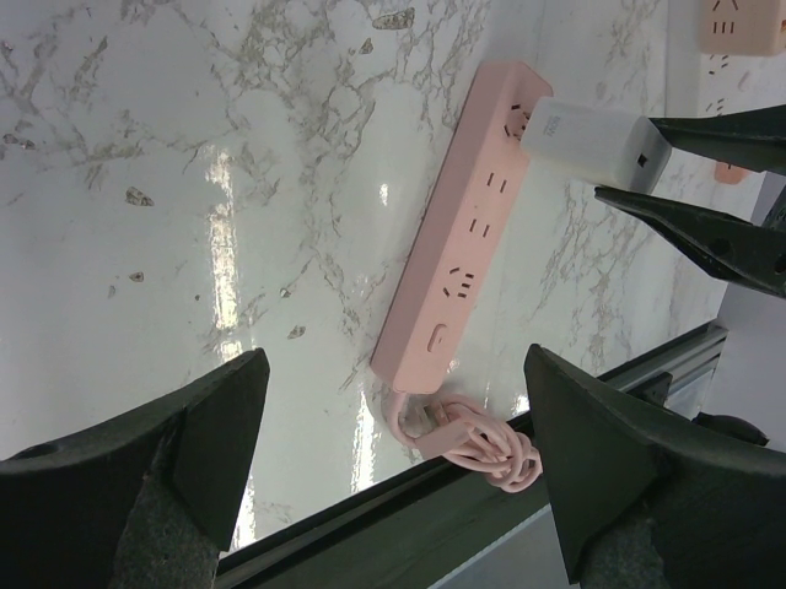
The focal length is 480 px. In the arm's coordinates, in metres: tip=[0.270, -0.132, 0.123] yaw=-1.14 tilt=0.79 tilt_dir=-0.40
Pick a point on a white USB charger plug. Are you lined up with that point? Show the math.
White USB charger plug: pixel (607, 147)
Where the gripper would land if it went straight down: (255, 265)
Error right in the image ≈ 0.139 m
Error up in the image ≈ 0.054 m
Image right, in the arm's axes = (cos(yaw), sin(yaw)) = (cos(-1.14), sin(-1.14)) = (0.418, -0.909)
Image up, in the arm's axes = (-sin(yaw), cos(yaw)) = (0.909, 0.418)
Move = error right × image right + error up × image up = 0.139 × (0.418, -0.909) + 0.054 × (0.909, 0.418) = (0.107, -0.104) m
Target = tip + move = (0.270, -0.132) + (0.107, -0.104) = (0.377, -0.236) m
Distance to move = √(0.107² + (-0.104)²) = 0.149 m
Lined up (within 0.02 m)? 0.149 ≥ 0.02, so no
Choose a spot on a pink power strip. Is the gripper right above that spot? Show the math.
Pink power strip: pixel (484, 168)
Where the gripper would land if it went straight down: (255, 265)
Error right in the image ≈ 0.127 m
Error up in the image ≈ 0.040 m
Image right, in the arm's axes = (cos(yaw), sin(yaw)) = (cos(-1.14), sin(-1.14)) = (0.418, -0.909)
Image up, in the arm's axes = (-sin(yaw), cos(yaw)) = (0.909, 0.418)
Move = error right × image right + error up × image up = 0.127 × (0.418, -0.909) + 0.040 × (0.909, 0.418) = (0.089, -0.099) m
Target = tip + move = (0.270, -0.132) + (0.089, -0.099) = (0.359, -0.231) m
Distance to move = √(0.089² + (-0.099)²) = 0.133 m
Lined up (within 0.02 m)? 0.133 ≥ 0.02, so no
